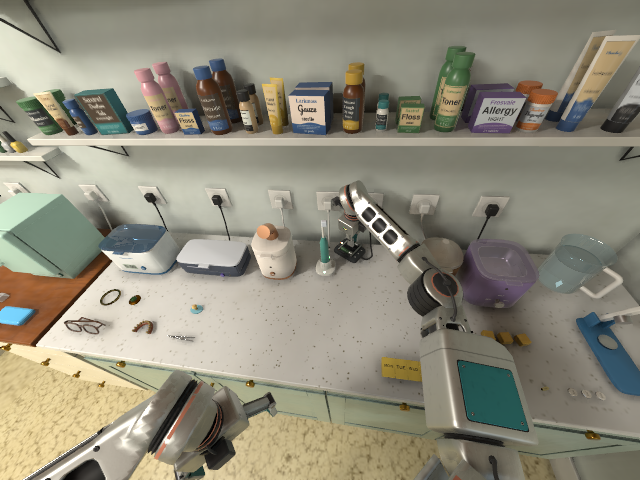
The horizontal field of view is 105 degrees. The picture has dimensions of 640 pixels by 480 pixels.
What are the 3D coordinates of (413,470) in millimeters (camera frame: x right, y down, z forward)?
(422, 1039, 1114)

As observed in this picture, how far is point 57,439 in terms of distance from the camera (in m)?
1.282

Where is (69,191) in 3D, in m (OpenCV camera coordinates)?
(-1.084, -0.210, 1.069)

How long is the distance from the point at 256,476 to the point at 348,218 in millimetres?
1265

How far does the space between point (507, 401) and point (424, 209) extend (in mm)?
560

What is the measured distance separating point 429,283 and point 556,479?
1.327 meters

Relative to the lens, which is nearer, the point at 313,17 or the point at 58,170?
the point at 313,17

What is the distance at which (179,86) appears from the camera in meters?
0.663

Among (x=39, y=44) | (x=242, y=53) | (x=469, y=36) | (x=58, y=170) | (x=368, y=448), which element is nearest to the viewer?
(x=469, y=36)

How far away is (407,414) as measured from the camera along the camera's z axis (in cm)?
83.5

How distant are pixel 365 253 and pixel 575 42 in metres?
0.744

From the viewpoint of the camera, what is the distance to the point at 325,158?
785mm

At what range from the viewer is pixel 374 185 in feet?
2.723

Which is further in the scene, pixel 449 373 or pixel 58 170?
pixel 58 170

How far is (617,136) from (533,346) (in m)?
0.547

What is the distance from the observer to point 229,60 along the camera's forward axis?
62.9 cm

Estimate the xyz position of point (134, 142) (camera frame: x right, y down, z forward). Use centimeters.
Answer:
(-49.4, -26.0, 65.8)

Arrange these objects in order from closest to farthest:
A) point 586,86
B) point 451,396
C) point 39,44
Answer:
1. point 451,396
2. point 586,86
3. point 39,44

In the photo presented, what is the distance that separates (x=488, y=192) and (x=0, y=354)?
2.899 m

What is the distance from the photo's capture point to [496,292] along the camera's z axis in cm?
72.4

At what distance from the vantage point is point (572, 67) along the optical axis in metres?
0.544

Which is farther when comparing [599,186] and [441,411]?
[599,186]

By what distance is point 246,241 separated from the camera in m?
1.068
